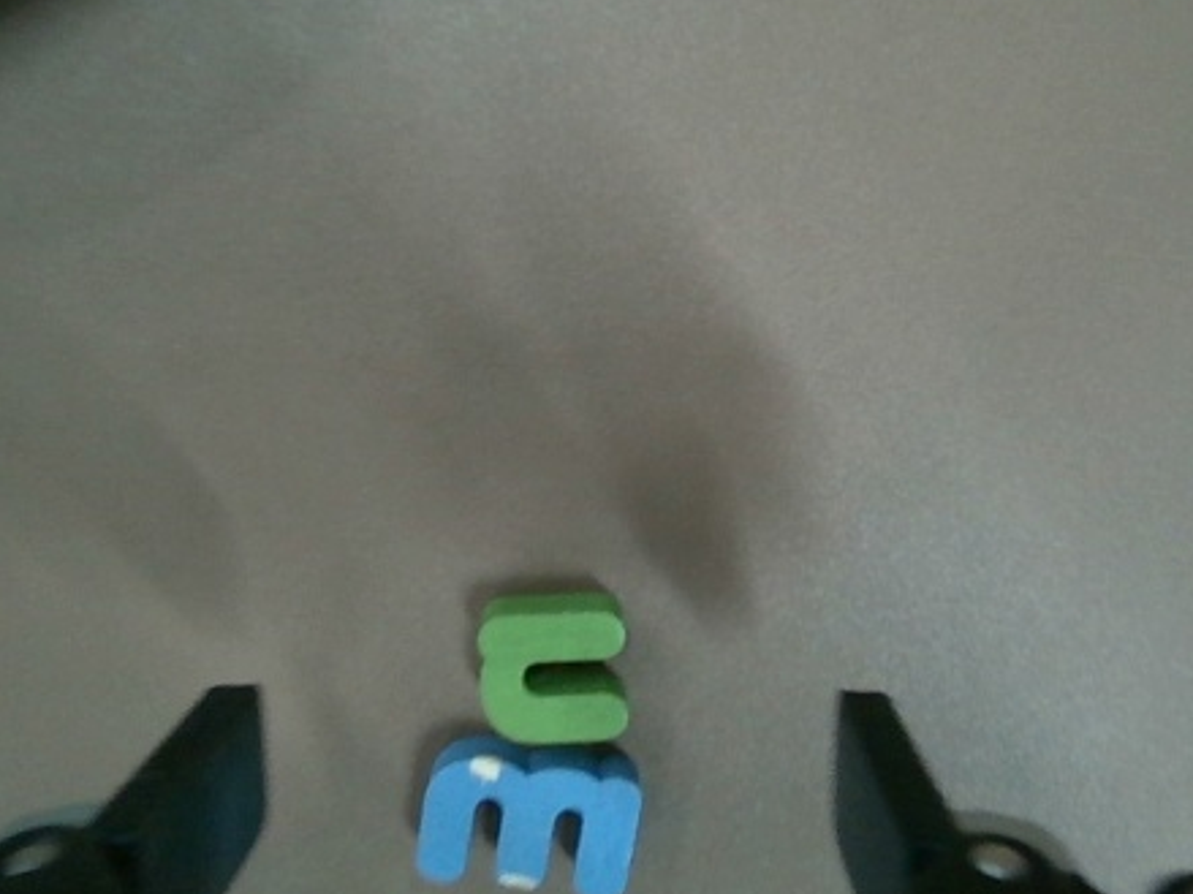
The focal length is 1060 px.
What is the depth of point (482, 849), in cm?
18.8
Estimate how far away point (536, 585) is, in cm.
17.9
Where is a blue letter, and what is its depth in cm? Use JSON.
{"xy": [566, 781], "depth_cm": 18.0}
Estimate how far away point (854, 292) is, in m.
0.173
